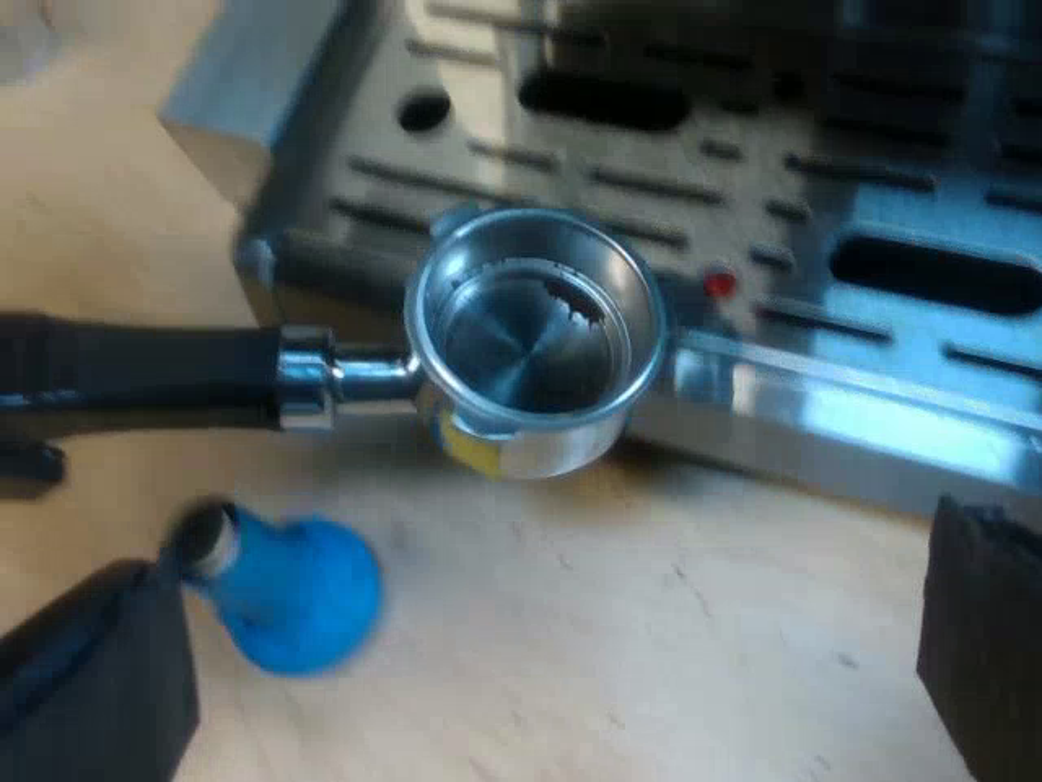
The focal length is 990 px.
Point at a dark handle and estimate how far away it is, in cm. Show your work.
Pixel: (74, 375)
Edges: (140, 328), (140, 427)
Apparent span = 427 - 328 = 99 px
Actual span ≈ 2.4 cm
Distance = focal length × actual span / apparent span = 990 × 2.4 / 99 = 24.0 cm
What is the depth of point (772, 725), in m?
0.285
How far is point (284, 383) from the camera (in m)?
0.241
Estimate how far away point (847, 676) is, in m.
0.285
